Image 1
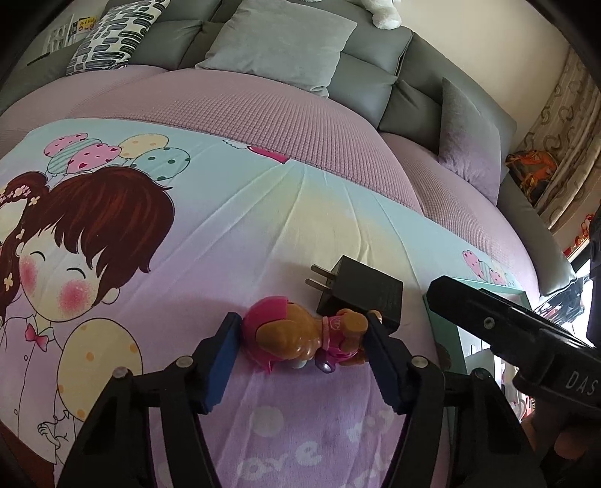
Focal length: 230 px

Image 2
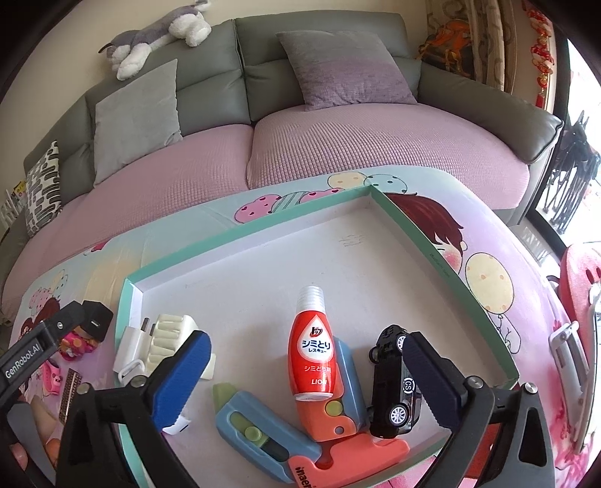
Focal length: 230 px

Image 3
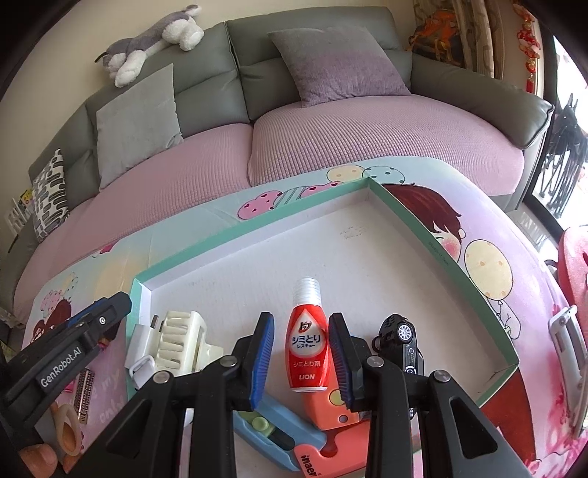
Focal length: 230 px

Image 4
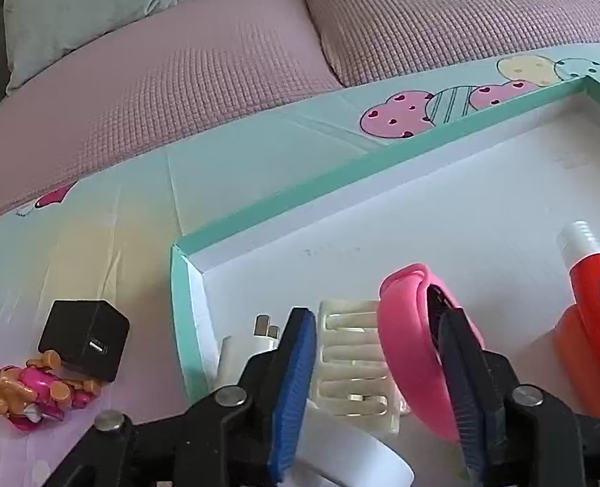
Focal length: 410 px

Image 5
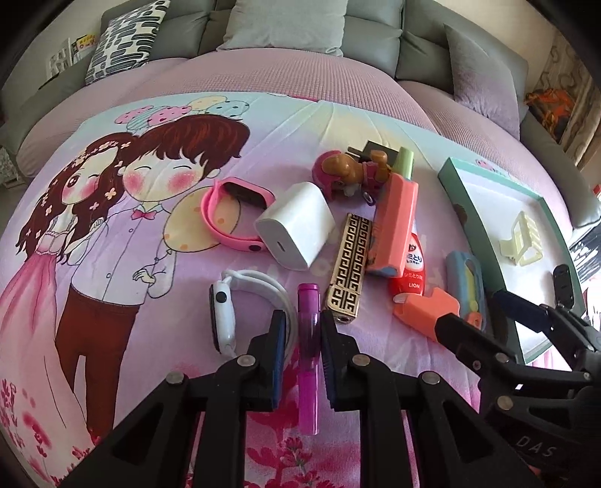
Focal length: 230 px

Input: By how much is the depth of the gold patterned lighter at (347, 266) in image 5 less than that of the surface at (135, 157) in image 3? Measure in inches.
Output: 17.0 inches
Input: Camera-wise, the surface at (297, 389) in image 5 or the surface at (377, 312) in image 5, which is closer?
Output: the surface at (297, 389) in image 5
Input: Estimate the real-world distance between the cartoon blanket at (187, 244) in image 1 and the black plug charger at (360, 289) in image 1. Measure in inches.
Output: 4.5 inches
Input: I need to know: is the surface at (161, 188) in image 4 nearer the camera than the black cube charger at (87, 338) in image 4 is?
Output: no
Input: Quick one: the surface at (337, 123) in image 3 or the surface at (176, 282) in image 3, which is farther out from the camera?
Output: the surface at (337, 123) in image 3
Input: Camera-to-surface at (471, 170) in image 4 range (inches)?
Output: 8.9 inches
